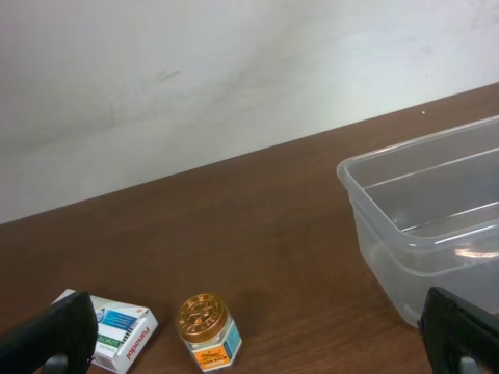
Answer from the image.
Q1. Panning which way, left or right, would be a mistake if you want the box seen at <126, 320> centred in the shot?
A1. right

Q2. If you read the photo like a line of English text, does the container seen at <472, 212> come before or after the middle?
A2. after

